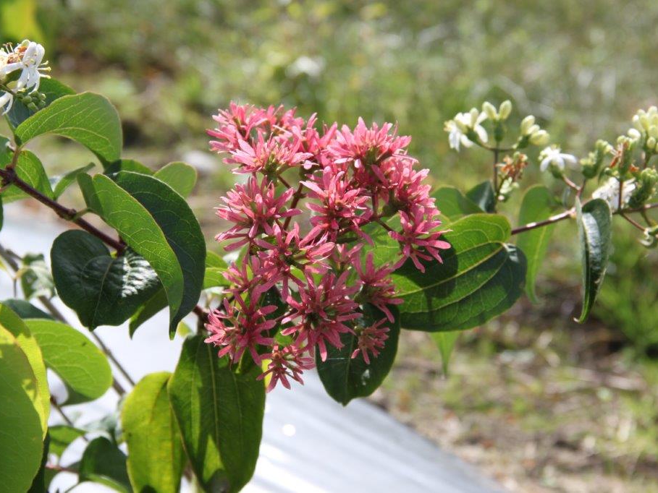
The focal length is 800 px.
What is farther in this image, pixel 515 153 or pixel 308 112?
pixel 308 112

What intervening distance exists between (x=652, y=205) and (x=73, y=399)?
1.89ft

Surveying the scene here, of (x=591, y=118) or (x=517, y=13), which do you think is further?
(x=517, y=13)

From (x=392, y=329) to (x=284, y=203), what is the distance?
124 millimetres

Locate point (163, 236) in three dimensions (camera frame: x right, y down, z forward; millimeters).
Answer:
(-106, -6, 514)

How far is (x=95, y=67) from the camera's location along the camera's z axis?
153 inches

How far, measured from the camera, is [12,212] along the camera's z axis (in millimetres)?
2503

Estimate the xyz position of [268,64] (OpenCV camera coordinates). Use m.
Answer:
(-0.25, -0.77, 3.37)

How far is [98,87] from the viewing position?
3.64 m

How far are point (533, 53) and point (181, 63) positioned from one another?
1.74 m

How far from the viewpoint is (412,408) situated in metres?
2.06

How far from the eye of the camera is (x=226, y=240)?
56 centimetres

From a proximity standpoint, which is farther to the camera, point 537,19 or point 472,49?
point 537,19

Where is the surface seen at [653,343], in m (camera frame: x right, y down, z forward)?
(0.96, 0.29, 2.35)

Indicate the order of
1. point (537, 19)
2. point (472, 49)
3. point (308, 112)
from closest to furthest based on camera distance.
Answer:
point (308, 112) → point (472, 49) → point (537, 19)

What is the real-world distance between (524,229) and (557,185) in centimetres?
223

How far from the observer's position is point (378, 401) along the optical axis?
2.04 meters

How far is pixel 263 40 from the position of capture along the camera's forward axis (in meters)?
4.10

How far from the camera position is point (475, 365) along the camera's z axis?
225 centimetres

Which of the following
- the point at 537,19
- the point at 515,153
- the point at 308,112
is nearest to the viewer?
the point at 515,153

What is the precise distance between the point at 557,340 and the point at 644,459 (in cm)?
50

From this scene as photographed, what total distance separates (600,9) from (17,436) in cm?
496

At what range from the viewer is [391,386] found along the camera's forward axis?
83.2 inches
